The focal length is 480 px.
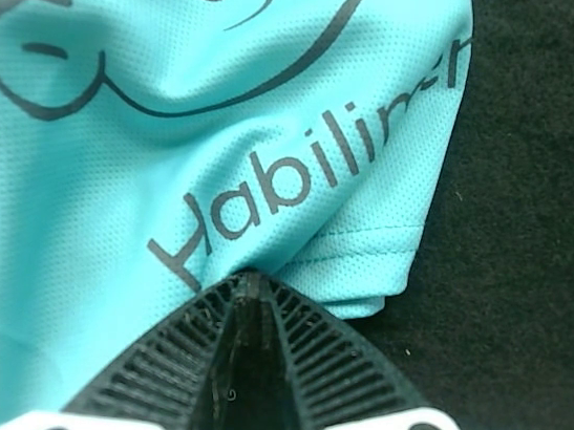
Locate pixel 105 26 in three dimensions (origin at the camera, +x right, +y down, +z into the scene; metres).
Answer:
(-0.045, -0.047, 0.117)

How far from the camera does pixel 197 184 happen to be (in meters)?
0.130

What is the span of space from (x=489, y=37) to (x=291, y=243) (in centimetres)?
8.8

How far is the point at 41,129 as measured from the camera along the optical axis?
11.6cm

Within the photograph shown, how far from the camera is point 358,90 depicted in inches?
4.92

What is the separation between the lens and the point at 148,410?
81 mm

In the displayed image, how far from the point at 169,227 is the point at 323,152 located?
45 mm

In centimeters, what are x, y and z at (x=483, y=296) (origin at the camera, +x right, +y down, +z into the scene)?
(5.6, 2.3, 13.8)

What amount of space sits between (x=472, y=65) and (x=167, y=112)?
3.60 inches

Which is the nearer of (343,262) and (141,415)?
(141,415)

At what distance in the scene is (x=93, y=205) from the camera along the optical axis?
130 millimetres

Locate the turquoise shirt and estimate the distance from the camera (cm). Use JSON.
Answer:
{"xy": [151, 172], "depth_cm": 13.6}

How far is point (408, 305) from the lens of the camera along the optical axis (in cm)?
14.1

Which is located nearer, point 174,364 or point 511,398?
point 174,364

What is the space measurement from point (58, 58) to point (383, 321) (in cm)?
11.2

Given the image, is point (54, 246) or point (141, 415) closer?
point (141, 415)

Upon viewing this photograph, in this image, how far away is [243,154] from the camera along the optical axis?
131 millimetres

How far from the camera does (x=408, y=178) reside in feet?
0.425
